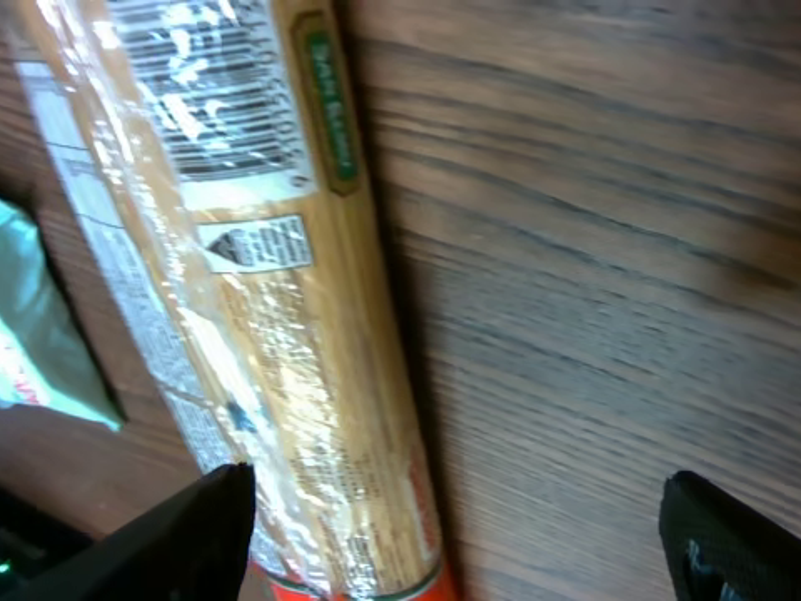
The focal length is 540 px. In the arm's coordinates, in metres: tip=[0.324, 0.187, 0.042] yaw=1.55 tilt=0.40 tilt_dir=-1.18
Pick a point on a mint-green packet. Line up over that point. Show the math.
Mint-green packet: at (9, 356)
Spot straight below the gripper: (532, 336)
Error right in the picture: about -0.192 m
Error up in the picture: about -0.048 m
Picture right, in the arm's axes = (cos(yaw), sin(yaw)) = (cos(1.55), sin(1.55)) = (0.021, 1.000)
Picture up, in the arm's axes = (-sin(yaw), cos(yaw)) = (-1.000, 0.021)
Move = error right * picture right + error up * picture up = -0.192 * (0.021, 1.000) + (-0.048) * (-1.000, 0.021) = (0.044, -0.193) m
New position = tip + move = (0.324, 0.187) + (0.044, -0.193) = (0.368, -0.006) m
Distance to move = sqrt(0.044^2 + (-0.193)^2) = 0.198 m
Lined up already (within 0.02 m)? 0.198 >= 0.02, so no
